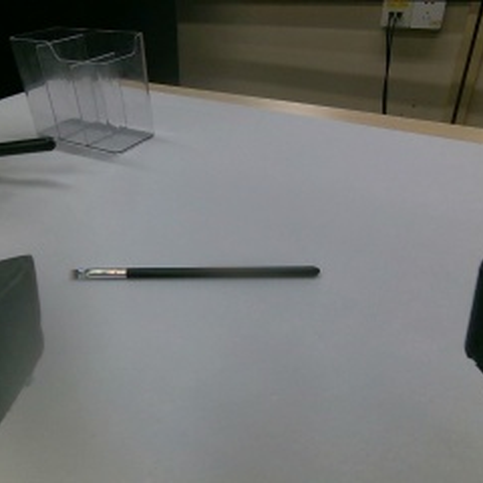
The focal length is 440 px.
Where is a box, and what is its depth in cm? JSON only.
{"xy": [83, 85], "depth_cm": 39.7}
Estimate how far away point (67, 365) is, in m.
0.213
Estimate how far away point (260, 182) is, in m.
0.360
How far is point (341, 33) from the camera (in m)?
1.404
